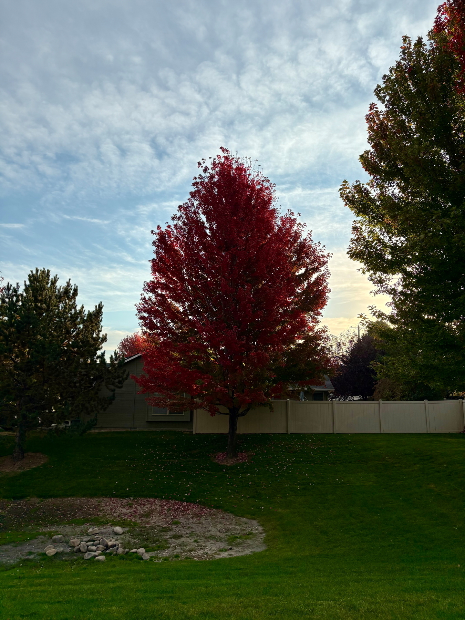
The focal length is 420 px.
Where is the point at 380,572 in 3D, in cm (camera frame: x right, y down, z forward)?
(306, 542, 876)

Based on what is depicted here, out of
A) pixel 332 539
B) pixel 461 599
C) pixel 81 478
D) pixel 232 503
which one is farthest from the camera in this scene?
pixel 81 478

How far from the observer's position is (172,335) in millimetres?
18531

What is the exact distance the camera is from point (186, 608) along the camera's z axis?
6414 mm

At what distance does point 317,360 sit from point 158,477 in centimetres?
915

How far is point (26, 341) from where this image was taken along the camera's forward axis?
768 inches

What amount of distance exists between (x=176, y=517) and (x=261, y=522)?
2.83 m

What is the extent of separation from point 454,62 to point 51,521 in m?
18.7

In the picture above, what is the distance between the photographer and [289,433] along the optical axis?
24297 millimetres

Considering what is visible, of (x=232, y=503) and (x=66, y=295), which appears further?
(x=66, y=295)

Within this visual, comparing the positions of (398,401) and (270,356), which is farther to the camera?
(398,401)

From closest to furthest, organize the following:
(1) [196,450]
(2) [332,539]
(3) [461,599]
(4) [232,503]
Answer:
1. (3) [461,599]
2. (2) [332,539]
3. (4) [232,503]
4. (1) [196,450]

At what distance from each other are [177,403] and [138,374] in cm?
971

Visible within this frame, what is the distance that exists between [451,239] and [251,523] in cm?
1022

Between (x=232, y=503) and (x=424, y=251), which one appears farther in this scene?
(x=232, y=503)

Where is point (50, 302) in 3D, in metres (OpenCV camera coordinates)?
(-8.95, -0.38, 20.81)

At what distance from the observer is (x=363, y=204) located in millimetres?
14445

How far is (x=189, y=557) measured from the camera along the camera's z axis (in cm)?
1038

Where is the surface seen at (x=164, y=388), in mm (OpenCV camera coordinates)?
(-2950, 3431, 18484)

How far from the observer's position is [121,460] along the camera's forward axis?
20047 millimetres

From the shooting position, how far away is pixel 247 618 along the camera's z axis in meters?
6.01

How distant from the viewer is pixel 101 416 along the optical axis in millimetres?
28562

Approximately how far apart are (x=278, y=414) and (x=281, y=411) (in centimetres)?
28
